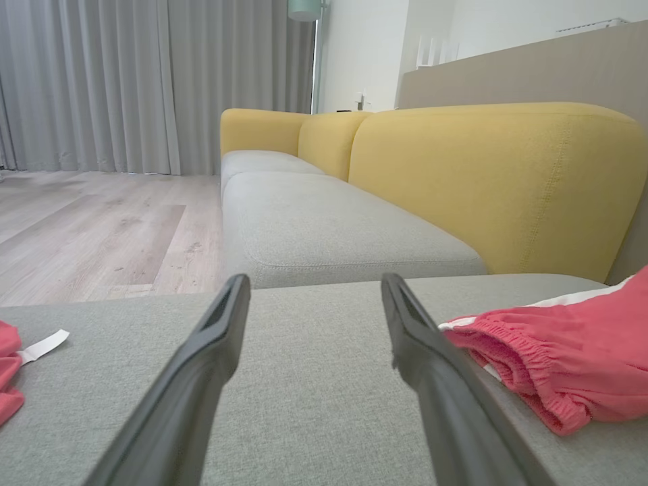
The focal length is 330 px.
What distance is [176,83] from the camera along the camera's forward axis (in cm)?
317.6

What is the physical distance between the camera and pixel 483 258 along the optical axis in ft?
2.67

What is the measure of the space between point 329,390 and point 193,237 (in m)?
1.57

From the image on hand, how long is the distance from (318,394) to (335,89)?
296.8 cm

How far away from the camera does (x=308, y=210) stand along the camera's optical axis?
86.6 centimetres

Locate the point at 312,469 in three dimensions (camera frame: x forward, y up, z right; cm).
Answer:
(19.3, -13.8, -0.7)

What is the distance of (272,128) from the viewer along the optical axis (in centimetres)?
272.6

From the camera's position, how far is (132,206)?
82.69 inches

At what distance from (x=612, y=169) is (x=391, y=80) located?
147.2cm

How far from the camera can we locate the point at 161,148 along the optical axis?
10.725 ft

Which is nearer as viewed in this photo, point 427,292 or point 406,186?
point 427,292

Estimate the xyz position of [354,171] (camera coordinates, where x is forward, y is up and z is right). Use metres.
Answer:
(1.641, 0.351, 0.150)

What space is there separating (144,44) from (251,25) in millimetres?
1010

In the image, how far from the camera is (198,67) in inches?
125.70

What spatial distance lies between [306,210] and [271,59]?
3091mm

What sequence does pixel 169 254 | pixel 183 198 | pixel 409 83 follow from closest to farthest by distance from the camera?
pixel 169 254, pixel 409 83, pixel 183 198

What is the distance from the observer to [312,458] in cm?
20.0

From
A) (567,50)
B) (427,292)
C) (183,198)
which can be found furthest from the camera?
(183,198)

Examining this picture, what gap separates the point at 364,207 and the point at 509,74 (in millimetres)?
724

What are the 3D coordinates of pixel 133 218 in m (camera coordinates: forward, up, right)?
(1.882, 0.144, -1.109)

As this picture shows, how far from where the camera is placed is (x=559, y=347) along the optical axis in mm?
243

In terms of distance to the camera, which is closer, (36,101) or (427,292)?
(427,292)

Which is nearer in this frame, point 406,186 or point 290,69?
point 406,186
